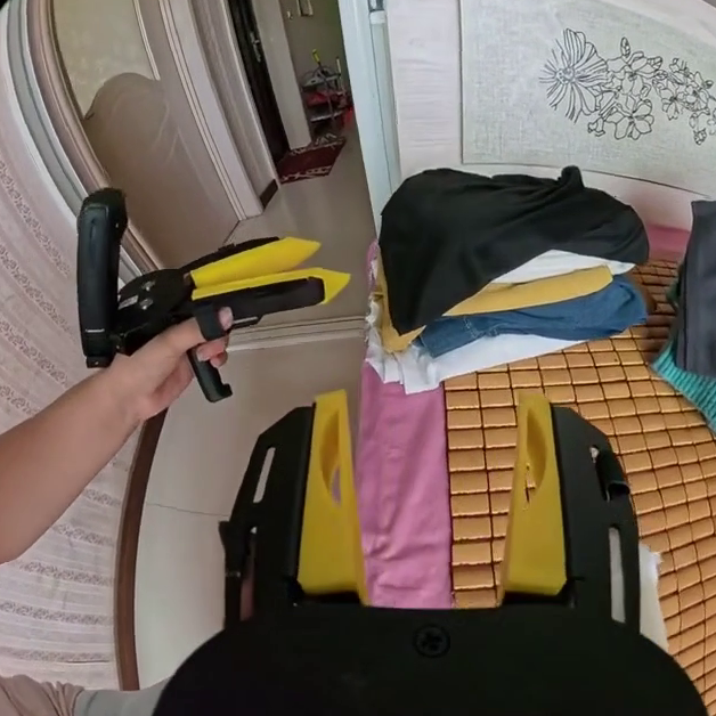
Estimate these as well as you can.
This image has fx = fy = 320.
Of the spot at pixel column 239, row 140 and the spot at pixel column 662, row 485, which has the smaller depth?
The spot at pixel column 662, row 485.
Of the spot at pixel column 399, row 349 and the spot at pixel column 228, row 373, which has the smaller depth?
The spot at pixel column 399, row 349.
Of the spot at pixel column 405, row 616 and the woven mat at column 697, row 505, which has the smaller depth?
The spot at pixel column 405, row 616.
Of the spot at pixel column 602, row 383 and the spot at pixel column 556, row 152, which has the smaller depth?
The spot at pixel column 602, row 383.
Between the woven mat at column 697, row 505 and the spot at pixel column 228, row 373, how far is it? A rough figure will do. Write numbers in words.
One hundred twenty-one centimetres.
